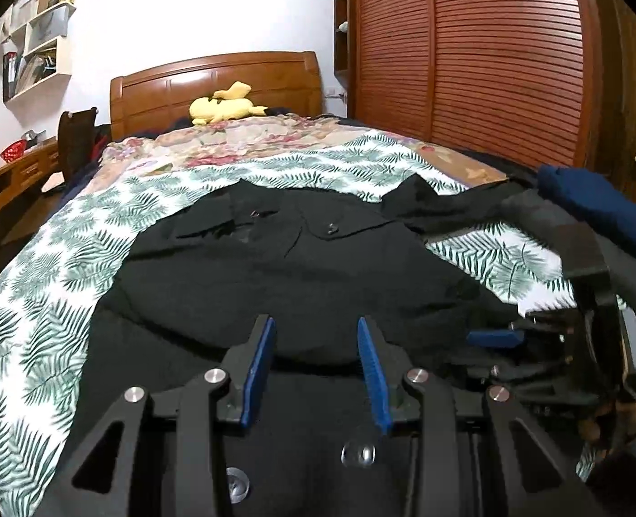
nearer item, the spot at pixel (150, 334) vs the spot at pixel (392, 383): The spot at pixel (392, 383).
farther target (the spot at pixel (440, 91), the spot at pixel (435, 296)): The spot at pixel (440, 91).
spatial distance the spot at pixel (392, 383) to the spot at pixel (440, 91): 119.8 centimeters.
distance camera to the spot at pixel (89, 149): 103.6 centimeters.
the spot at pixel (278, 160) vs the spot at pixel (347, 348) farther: The spot at pixel (278, 160).
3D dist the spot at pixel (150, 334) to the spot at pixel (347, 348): 20.4 centimeters.
